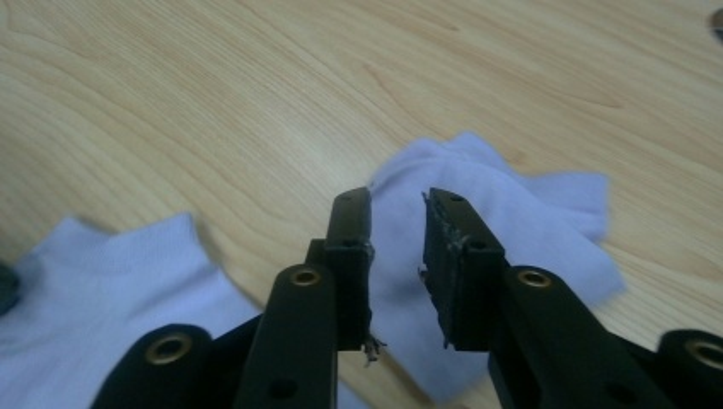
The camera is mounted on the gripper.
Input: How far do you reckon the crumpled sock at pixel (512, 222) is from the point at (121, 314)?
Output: 6.4 inches
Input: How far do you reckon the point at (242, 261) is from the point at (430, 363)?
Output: 3.4 inches
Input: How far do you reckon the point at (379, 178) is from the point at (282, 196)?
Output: 1.8 inches
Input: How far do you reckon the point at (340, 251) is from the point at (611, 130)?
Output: 7.0 inches
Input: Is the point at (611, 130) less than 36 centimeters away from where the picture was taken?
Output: yes
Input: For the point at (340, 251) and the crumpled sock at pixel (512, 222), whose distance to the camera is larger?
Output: the crumpled sock at pixel (512, 222)
